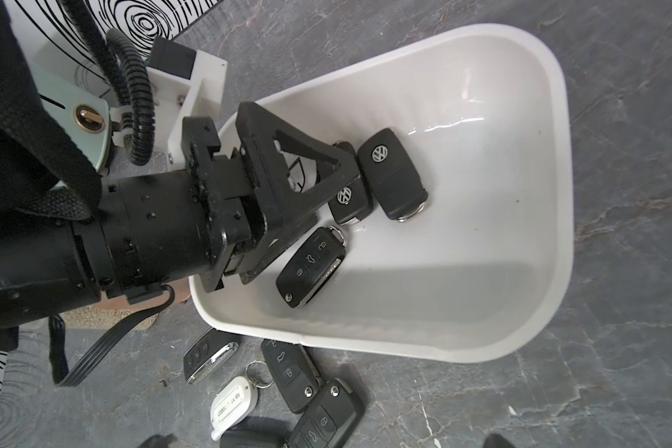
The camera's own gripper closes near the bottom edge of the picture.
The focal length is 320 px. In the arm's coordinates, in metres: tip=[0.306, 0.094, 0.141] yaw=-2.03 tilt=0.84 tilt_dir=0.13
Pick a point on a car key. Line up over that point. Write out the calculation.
Car key: at (331, 419)
Where the gripper would land: (438, 384)
Gap right in the image: about -0.070 m
Gap up in the image: about -0.025 m
Image right, in the arm's axes = (cos(yaw), sin(yaw)) = (cos(-2.03), sin(-2.03)) = (-0.443, -0.896)
Image up, in the arm's axes = (-sin(yaw), cos(yaw)) = (0.896, -0.443)
Move = gap right * image right + gap up * image up = -0.070 * (-0.443, -0.896) + (-0.025) * (0.896, -0.443) = (0.009, 0.074) m
Goal = tip + move = (0.306, 0.094) + (0.009, 0.074) = (0.315, 0.168) m
Distance to move = sqrt(0.009^2 + 0.074^2) = 0.075 m
Lined up already (within 0.02 m)? 0.075 >= 0.02, so no
